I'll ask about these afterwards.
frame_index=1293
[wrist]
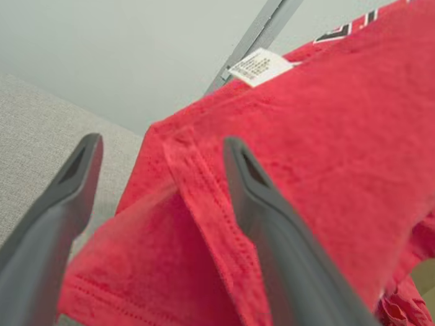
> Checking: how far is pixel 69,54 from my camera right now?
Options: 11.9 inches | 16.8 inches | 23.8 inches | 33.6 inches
23.8 inches
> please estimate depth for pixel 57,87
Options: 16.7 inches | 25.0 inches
25.0 inches
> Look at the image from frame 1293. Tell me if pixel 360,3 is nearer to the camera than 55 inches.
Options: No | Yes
Yes
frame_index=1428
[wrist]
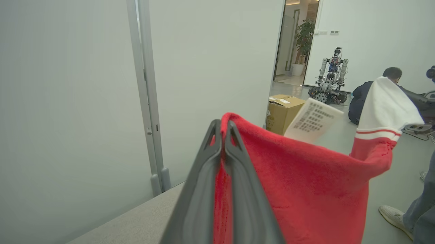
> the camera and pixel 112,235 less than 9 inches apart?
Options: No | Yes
No
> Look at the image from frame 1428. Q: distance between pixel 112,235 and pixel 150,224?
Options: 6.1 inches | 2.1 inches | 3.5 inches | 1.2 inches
3.5 inches
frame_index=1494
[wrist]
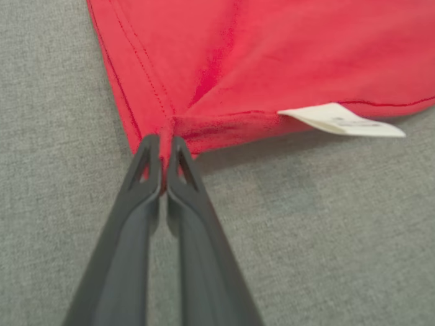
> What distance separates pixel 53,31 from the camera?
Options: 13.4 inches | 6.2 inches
6.2 inches
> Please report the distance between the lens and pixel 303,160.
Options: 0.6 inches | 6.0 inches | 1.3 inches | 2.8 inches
6.0 inches
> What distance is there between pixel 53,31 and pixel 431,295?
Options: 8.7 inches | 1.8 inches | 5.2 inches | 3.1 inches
8.7 inches
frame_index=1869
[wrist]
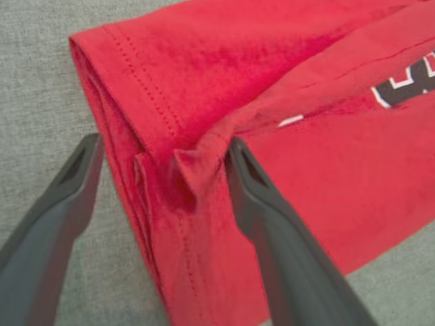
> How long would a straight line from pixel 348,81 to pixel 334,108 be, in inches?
0.5 inches.
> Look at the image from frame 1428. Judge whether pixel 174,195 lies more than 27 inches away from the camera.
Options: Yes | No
No
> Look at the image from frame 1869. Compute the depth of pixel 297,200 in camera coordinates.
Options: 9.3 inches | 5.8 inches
5.8 inches
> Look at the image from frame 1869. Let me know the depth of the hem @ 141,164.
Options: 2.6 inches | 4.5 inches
4.5 inches
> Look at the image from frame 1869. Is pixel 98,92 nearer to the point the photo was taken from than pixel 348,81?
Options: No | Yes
Yes
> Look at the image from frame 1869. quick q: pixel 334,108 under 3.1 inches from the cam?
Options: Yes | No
No
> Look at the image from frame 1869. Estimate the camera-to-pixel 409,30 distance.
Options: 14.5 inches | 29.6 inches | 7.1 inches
7.1 inches
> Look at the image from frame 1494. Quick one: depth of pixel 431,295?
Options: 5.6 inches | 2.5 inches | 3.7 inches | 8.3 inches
5.6 inches
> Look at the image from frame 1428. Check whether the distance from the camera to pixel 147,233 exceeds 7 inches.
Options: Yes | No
Yes
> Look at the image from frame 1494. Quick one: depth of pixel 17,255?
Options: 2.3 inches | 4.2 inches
4.2 inches
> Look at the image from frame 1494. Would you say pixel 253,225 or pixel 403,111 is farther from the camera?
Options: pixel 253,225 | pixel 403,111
pixel 403,111
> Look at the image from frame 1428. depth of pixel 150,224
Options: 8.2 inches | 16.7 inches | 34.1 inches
16.7 inches
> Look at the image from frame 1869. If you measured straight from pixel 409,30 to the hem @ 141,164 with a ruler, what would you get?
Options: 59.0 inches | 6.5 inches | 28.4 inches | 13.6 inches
6.5 inches
